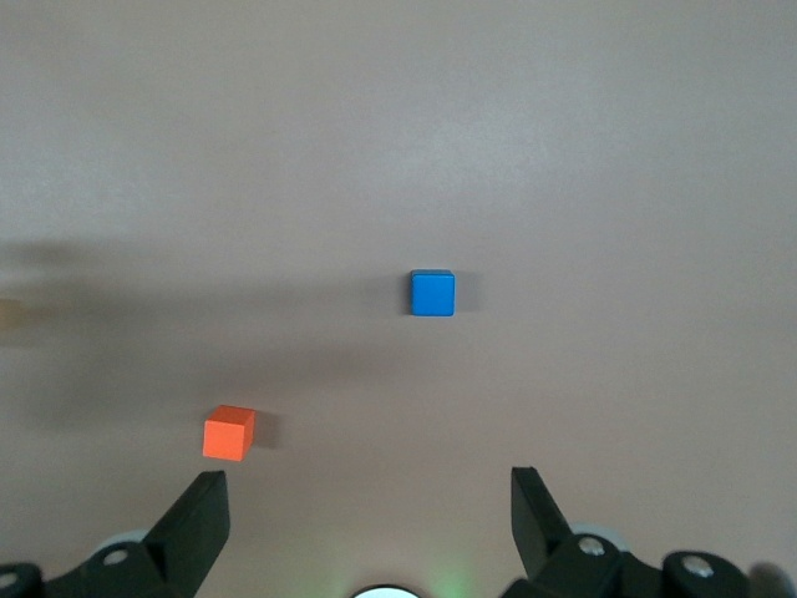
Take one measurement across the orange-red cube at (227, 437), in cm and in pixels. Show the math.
Physical span ≈ 6.6 cm
Edge pixels: (226, 458), (231, 406)
Span in pixels = √((231 − 226)² + (458 − 406)²) = 52 px
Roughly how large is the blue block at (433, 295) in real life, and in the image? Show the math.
Physical span ≈ 5.3 cm
Edge pixels: (433, 270), (433, 315)
Span in pixels = 315 − 270 = 45 px
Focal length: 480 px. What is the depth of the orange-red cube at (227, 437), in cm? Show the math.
Depth = focal length × physical span ÷ span in pixels = 480 × 6.6 ÷ 52 = 60.9 cm
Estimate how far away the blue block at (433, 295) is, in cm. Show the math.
Depth = focal length × physical span ÷ span in pixels = 480 × 5.3 ÷ 45 = 56.5 cm
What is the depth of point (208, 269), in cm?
61.0
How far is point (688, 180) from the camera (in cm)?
58.8
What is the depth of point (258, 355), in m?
0.631
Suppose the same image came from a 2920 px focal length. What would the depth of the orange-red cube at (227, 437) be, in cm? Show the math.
Depth = focal length × physical span ÷ span in pixels = 2920 × 6.6 ÷ 52 = 370.6 cm
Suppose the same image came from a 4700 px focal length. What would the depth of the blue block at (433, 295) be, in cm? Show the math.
Depth = focal length × physical span ÷ span in pixels = 4700 × 5.3 ÷ 45 = 553.6 cm
